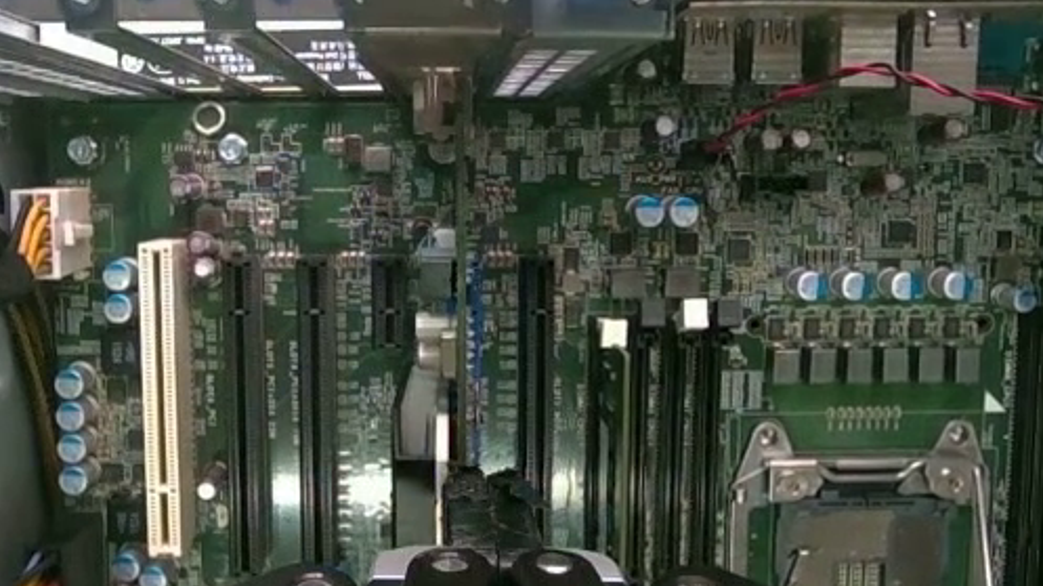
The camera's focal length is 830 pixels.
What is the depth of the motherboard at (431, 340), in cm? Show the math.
Actual span ≈ 27.6 cm
Edges: (55, 321), (1021, 371)
Span in the image = sqrt((1021 - 55)^2 + (371 - 321)^2) = 967 px
Distance = focal length * actual span / span in the image = 830 * 27.6 / 967 = 23.7 cm
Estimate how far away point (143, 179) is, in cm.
22.9
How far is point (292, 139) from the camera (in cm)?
22.9
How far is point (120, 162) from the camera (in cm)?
22.8
